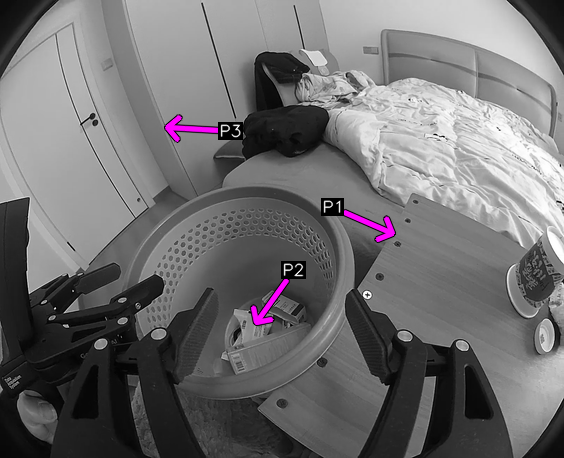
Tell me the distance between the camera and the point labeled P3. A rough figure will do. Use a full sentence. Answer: The image puts the point labeled P3 at a depth of 1.04 m.
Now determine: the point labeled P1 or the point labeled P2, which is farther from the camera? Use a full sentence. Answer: Of the point labeled P1 and the point labeled P2, the one farther from the camera is the point labeled P2.
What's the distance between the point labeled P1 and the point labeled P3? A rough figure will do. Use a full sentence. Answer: The Euclidean distance from the point labeled P1 to the point labeled P3 measures 1.32 m.
